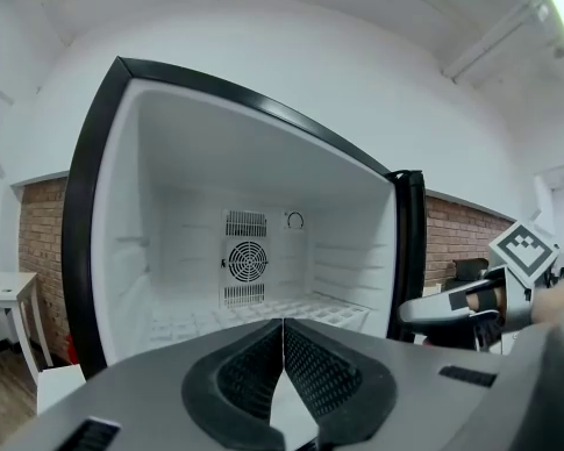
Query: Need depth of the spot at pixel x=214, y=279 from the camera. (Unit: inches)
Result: 12 in
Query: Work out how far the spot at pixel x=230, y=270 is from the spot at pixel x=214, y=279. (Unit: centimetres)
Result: 4 cm
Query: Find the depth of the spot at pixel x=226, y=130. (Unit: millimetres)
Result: 145 mm
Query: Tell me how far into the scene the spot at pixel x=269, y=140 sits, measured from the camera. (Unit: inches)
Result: 6 in
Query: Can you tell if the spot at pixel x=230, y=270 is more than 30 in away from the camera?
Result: no
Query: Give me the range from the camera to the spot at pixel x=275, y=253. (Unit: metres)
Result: 0.38 m
